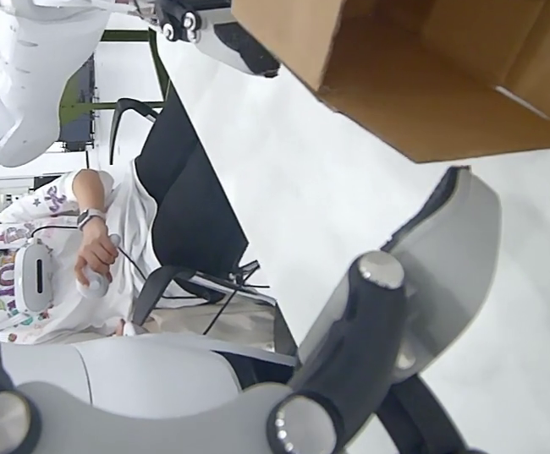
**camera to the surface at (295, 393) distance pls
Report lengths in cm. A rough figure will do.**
roughly 7 centimeters

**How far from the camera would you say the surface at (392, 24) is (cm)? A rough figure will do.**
roughly 19 centimeters

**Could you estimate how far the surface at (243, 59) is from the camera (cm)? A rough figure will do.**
roughly 19 centimeters

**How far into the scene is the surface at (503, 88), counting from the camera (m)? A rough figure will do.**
roughly 0.16 meters

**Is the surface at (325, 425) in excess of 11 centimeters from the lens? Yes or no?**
no

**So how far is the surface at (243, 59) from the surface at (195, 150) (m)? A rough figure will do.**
roughly 0.63 meters

